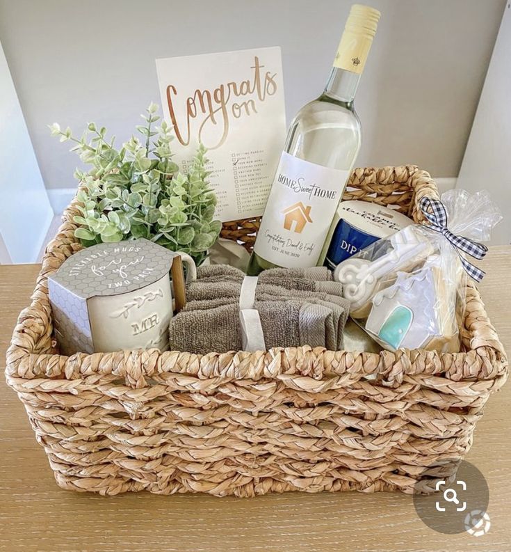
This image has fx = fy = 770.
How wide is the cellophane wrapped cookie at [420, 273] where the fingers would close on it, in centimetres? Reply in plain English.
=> The span of the cellophane wrapped cookie at [420, 273] from edge to edge is 10.3 cm.
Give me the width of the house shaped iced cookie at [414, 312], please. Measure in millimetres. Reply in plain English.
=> The true width of the house shaped iced cookie at [414, 312] is 81 mm.
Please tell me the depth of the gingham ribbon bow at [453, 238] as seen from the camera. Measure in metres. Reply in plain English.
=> From the lens, the gingham ribbon bow at [453, 238] is about 0.730 m away.
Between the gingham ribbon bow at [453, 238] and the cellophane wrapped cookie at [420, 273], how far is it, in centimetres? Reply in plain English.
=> The distance of the cellophane wrapped cookie at [420, 273] from the gingham ribbon bow at [453, 238] is about 4.7 cm.
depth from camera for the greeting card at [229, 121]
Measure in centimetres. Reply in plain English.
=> The range from the camera to the greeting card at [229, 121] is 84.5 cm.
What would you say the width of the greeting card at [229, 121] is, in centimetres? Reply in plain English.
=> To fit around the greeting card at [229, 121], the fingers should spread 12.1 cm.
